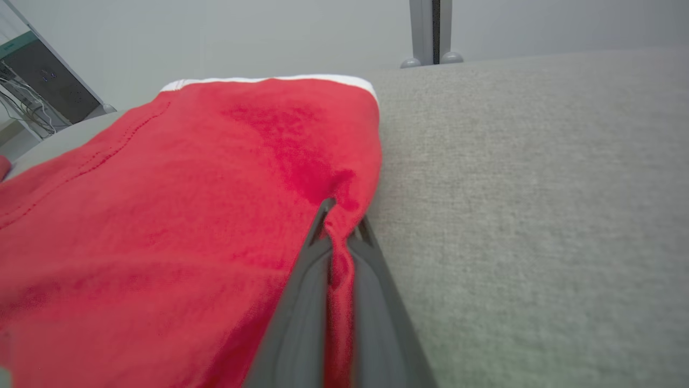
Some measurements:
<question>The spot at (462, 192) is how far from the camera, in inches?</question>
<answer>4.5 inches.</answer>
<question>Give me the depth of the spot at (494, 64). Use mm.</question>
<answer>192 millimeters.</answer>
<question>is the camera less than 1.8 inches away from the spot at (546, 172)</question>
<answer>Nope.</answer>
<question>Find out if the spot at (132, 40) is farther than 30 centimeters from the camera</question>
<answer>Yep.</answer>
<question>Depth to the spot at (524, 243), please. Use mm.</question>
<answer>93 millimeters.</answer>
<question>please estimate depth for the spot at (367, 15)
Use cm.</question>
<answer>44.2 centimeters.</answer>
